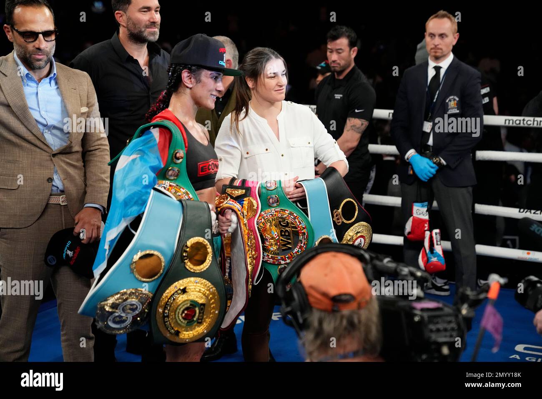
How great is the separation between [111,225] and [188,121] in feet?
1.81

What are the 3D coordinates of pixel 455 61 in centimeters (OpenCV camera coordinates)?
(117, -87, 387)

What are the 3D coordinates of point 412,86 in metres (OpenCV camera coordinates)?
(0.92, -0.73, 3.95)

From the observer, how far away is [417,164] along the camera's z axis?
12.6ft

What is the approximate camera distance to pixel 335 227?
277 centimetres

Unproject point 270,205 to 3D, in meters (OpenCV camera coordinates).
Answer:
(0.00, 0.03, 2.73)

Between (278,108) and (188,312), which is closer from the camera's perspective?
(188,312)

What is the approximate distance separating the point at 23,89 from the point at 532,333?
314 cm

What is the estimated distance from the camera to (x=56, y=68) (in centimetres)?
276

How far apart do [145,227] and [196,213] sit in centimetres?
19

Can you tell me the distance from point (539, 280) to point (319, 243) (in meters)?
0.97

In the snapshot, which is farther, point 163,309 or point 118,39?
point 118,39

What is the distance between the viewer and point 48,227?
271cm

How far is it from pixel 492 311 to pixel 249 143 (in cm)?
156

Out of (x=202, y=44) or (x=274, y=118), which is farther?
(x=274, y=118)

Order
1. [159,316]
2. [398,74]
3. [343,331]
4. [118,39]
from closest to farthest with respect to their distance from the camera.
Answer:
[343,331], [159,316], [118,39], [398,74]

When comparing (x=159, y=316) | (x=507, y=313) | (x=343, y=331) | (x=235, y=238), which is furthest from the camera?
(x=507, y=313)

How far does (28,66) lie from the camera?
266cm

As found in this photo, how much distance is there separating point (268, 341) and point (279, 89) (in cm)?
121

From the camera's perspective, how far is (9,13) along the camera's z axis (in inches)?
103

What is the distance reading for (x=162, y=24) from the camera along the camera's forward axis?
24.3ft

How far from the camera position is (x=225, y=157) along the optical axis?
2.86 metres

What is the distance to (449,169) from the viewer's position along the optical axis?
3.83m
